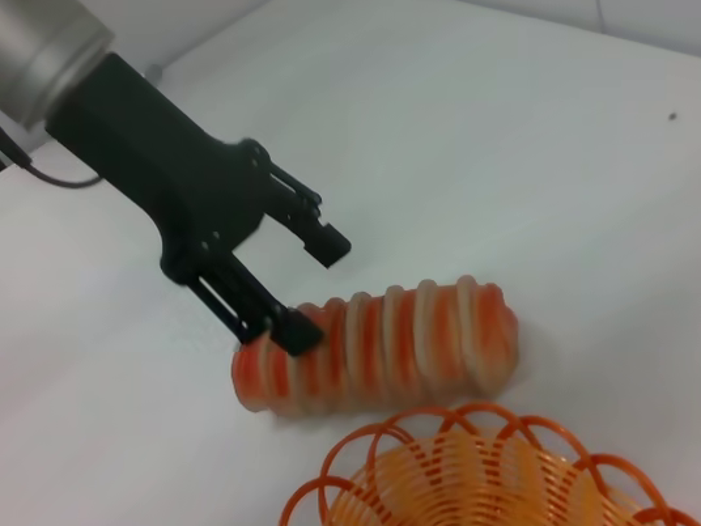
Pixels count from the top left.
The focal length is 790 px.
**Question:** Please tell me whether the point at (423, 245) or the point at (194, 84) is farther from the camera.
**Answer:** the point at (194, 84)

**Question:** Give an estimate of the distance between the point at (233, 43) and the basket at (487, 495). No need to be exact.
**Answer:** 61 centimeters

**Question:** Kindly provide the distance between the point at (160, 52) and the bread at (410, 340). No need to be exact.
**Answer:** 57 centimeters

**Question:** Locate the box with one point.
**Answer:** not in frame

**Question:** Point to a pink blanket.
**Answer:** not in the image

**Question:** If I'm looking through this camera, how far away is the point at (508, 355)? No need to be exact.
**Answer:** 35 centimeters

